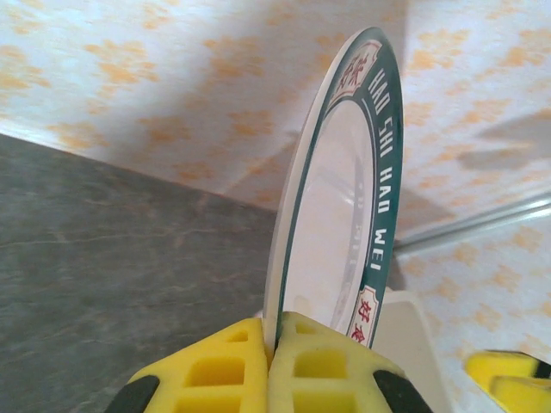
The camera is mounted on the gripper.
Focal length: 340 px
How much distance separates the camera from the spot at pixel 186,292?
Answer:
I'd estimate 431 mm.
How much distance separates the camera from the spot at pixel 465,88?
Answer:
I'd estimate 364 mm.
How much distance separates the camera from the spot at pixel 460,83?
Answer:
I'd estimate 356 mm.
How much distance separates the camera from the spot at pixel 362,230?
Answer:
I'd estimate 202 mm.
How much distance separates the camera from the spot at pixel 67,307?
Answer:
I'd estimate 334 mm.
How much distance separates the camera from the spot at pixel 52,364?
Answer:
I'd estimate 311 mm.
